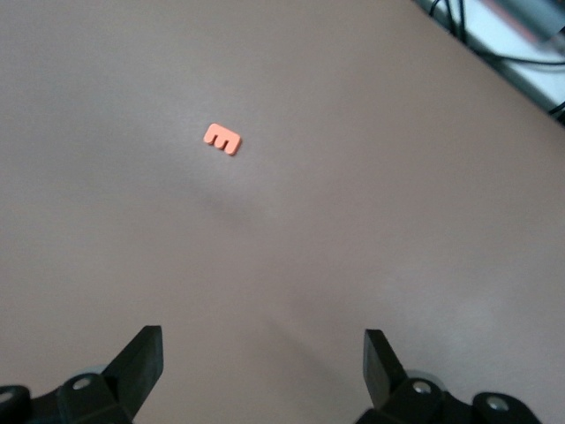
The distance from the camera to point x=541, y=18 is 330 mm.
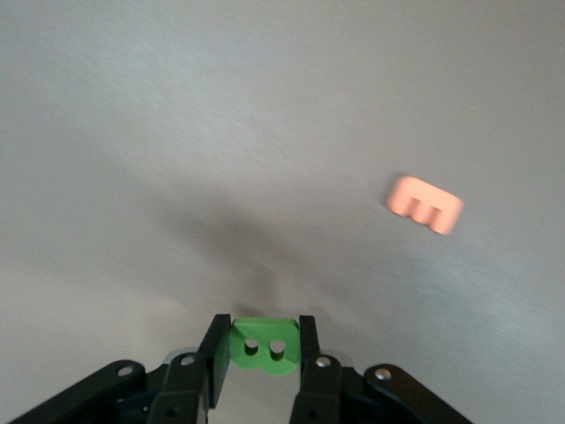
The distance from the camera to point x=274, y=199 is 177 mm.
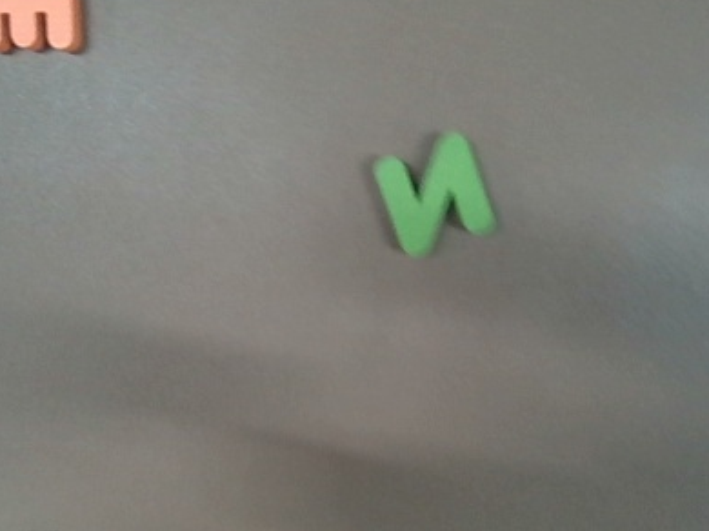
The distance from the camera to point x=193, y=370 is 239 mm.
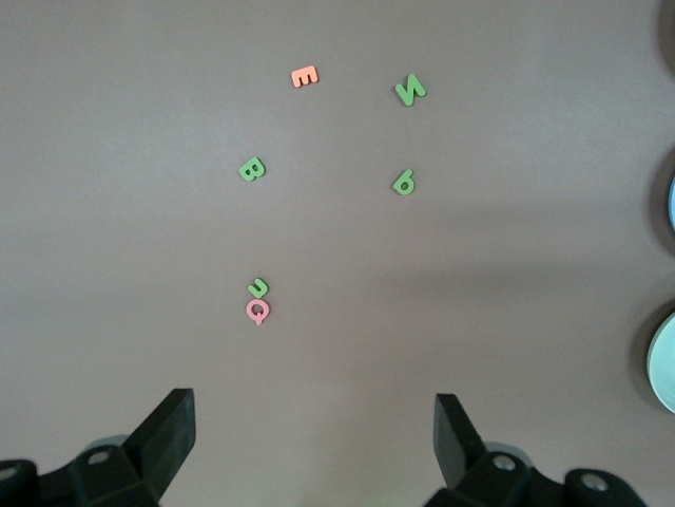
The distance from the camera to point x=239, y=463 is 654 mm.
